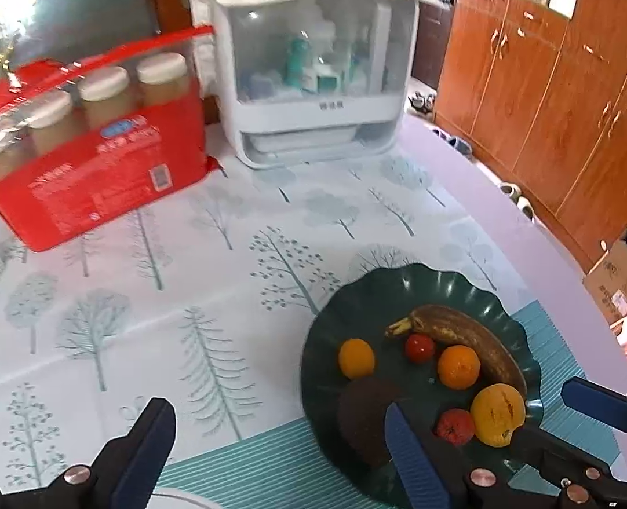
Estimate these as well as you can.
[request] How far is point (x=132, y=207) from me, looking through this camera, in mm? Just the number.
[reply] 428
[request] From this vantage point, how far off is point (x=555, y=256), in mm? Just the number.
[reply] 440
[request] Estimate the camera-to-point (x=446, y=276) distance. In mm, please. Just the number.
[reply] 362
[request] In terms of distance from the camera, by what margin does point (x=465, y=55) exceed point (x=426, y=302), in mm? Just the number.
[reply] 1349
